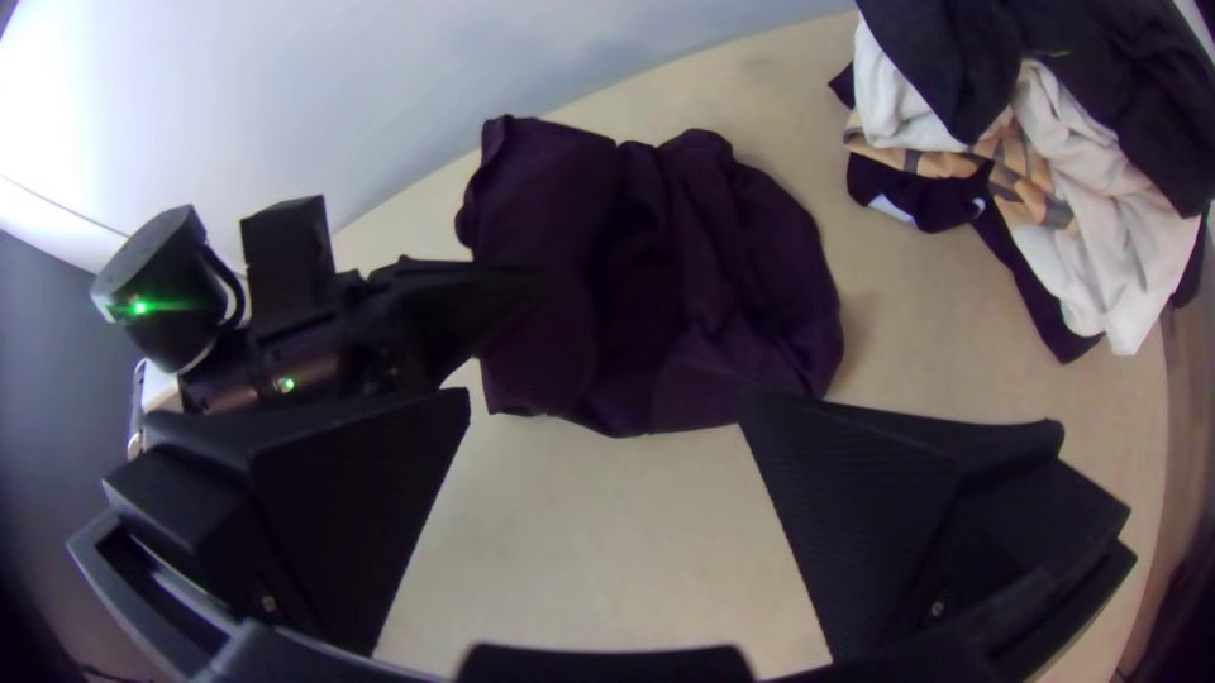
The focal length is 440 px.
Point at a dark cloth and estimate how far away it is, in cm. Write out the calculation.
Position in the image: (685, 319)
Edges: (638, 432), (659, 147)
Span in the image = √((659 − 638)² + (432 − 147)²) = 286 px
Actual span ≈ 20.9 cm
Depth = focal length × actual span / span in the image = 440 × 20.9 / 286 = 32.2 cm
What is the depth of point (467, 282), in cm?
18.0
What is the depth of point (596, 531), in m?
0.315
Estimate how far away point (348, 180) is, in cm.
59.9
